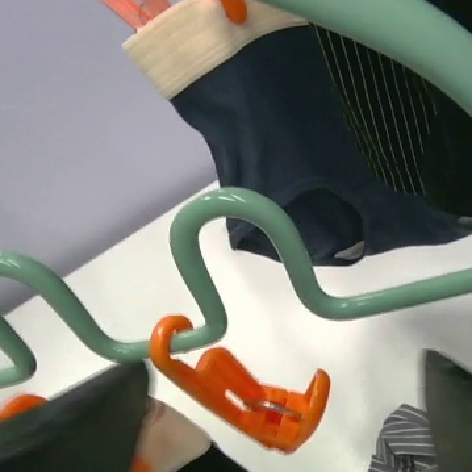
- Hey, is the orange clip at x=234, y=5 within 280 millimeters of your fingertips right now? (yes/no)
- yes
